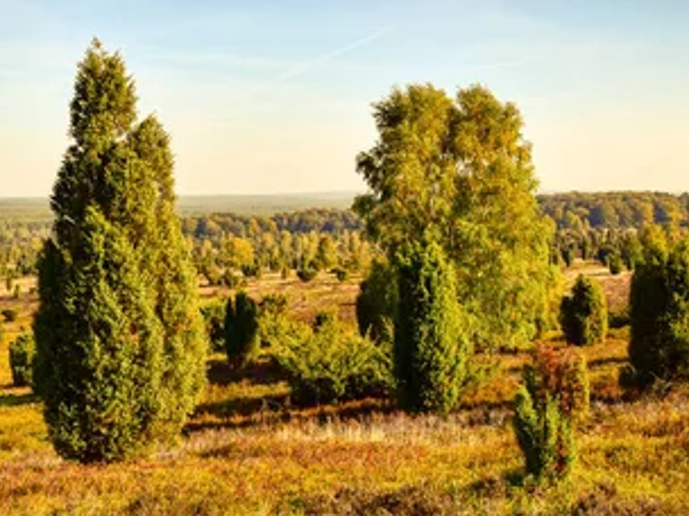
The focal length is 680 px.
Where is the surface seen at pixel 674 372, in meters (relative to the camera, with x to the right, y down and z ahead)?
(9.41, 3.31, 20.53)

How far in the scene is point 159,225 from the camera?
48.8 ft

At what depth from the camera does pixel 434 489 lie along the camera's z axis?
34.8 feet

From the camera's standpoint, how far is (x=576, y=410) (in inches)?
640

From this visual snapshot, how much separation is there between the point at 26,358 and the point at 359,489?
41.4 m

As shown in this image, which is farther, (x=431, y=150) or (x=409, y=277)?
(x=431, y=150)

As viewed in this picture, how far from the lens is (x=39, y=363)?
45.4 ft

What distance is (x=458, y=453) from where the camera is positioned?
14.4m

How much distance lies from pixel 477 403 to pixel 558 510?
41.5ft

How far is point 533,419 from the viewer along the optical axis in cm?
1074

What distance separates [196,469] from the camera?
13164 mm

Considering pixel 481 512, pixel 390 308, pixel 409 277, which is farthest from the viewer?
pixel 390 308

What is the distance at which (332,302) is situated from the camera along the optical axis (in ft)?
246

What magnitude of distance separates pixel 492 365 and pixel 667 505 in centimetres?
1513

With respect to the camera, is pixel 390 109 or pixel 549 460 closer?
pixel 549 460

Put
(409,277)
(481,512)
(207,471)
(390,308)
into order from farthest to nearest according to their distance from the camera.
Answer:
(390,308), (409,277), (207,471), (481,512)

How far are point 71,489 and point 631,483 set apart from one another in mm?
9180

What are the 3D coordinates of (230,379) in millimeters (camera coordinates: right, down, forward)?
(-5672, 5960, 32910)

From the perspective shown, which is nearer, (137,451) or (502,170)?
(137,451)

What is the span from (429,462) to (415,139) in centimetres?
1769

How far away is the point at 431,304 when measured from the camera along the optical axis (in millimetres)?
20436

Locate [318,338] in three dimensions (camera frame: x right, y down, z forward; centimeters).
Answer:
(-106, 310, 2611)

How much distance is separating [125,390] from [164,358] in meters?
1.06
